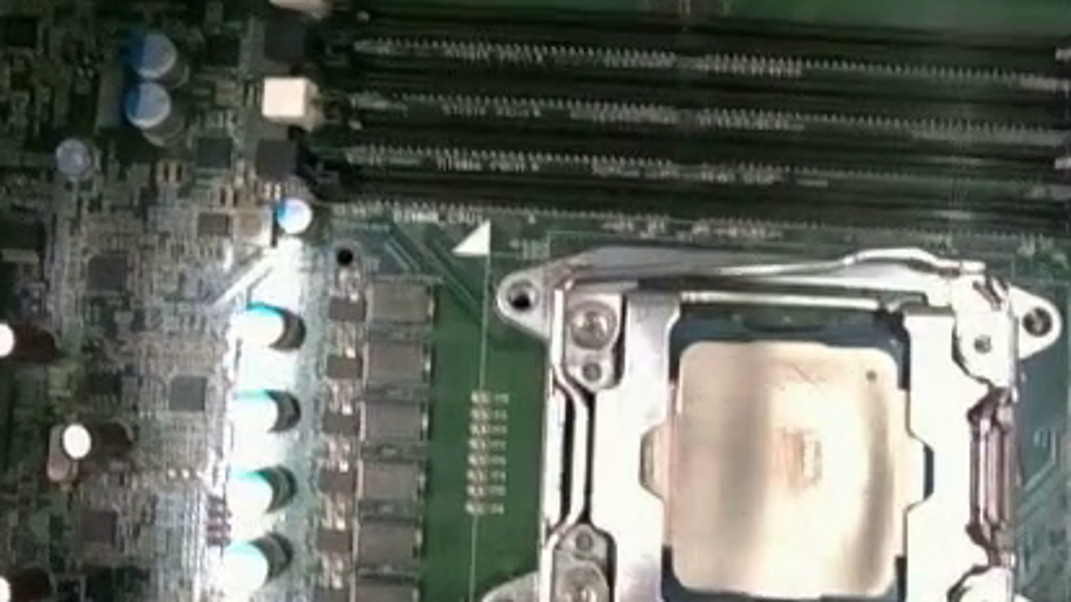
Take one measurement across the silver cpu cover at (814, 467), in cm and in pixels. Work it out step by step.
True span ≈ 8.2 cm
Endpoints: (544, 465), (1011, 470)
Apparent span = √((1011 − 544)² + (470 − 465)²) = 467 px
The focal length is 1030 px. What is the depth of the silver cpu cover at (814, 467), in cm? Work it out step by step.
Distance = focal length × true span / apparent span = 1030 × 8.2 / 467 = 18.1 cm
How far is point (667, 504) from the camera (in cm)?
17.7
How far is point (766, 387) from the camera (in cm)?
17.8
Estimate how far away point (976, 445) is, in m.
0.180
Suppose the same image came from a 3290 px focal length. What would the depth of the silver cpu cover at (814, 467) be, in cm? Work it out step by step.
Distance = focal length × true span / apparent span = 3290 × 8.2 / 467 = 57.8 cm
